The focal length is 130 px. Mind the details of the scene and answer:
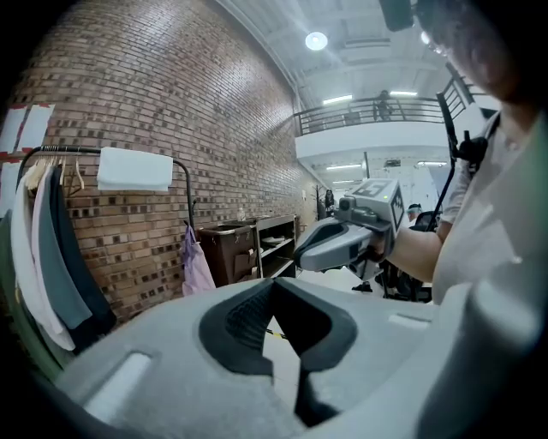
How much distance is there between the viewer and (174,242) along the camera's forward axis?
0.845 meters

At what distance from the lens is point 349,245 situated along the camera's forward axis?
144 millimetres

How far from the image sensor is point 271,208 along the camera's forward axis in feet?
6.899

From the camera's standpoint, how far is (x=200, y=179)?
3.435 ft

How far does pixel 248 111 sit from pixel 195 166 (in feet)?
4.205

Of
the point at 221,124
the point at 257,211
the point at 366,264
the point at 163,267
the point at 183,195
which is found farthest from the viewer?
the point at 257,211

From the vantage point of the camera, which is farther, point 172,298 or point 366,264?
point 172,298

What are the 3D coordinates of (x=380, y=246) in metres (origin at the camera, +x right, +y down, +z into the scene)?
(0.154, 0.042, 0.154)

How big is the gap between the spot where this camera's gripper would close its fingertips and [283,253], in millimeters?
1631

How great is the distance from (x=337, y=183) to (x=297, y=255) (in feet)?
18.909

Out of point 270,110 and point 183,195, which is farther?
point 270,110

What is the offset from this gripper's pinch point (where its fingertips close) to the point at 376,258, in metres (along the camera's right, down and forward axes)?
(0.147, 0.009, 0.052)

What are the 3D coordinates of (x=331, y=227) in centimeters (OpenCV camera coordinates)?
(9.4, 1.7, 20.1)

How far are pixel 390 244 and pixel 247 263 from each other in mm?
929

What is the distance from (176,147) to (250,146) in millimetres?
1020

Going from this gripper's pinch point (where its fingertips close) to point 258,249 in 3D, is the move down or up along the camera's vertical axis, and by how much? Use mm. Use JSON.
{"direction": "down", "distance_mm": 211}

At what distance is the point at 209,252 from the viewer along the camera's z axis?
88.2 cm

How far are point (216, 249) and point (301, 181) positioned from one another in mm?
3247

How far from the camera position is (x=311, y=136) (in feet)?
9.889

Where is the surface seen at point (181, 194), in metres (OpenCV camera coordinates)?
(-0.744, -0.187, 0.903)

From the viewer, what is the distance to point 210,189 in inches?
44.86

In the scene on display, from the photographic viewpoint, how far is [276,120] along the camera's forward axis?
7.548ft

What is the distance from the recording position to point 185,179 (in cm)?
92.0

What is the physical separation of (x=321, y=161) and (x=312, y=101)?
2477 millimetres

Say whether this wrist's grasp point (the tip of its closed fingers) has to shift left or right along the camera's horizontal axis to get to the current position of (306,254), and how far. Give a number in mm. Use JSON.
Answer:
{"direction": "right", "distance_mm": 29}

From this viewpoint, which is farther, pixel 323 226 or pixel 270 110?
pixel 270 110

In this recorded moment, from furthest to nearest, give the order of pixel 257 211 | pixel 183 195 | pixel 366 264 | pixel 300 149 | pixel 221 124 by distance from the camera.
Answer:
pixel 300 149, pixel 257 211, pixel 221 124, pixel 183 195, pixel 366 264
